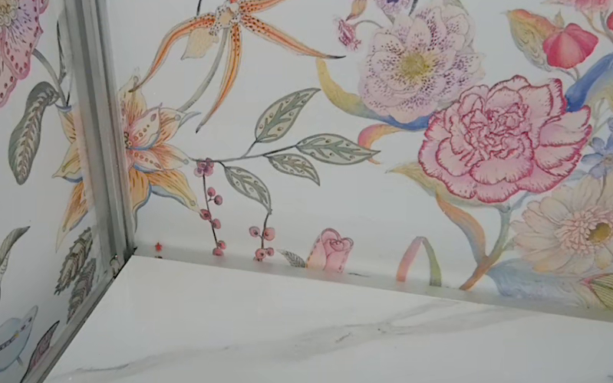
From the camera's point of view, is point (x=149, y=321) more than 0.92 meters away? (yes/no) No.
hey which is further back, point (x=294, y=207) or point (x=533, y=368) Point (x=294, y=207).
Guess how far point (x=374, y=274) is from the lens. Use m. 0.656 meters.
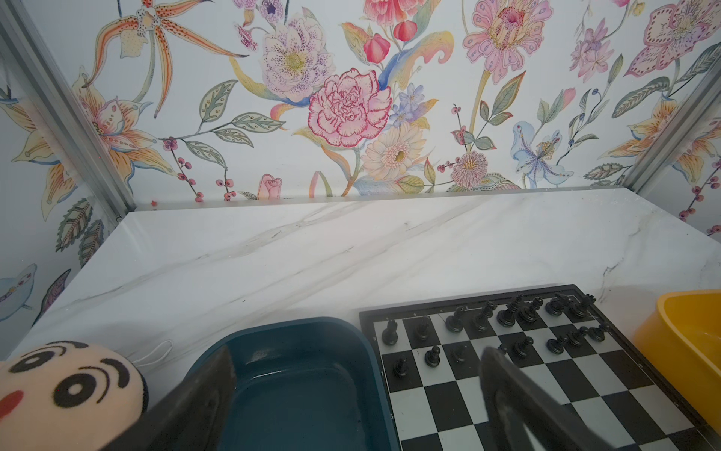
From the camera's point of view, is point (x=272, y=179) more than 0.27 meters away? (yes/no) Yes.
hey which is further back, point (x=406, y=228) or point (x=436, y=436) Point (x=406, y=228).
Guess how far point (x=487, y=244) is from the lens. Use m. 0.449 meters.
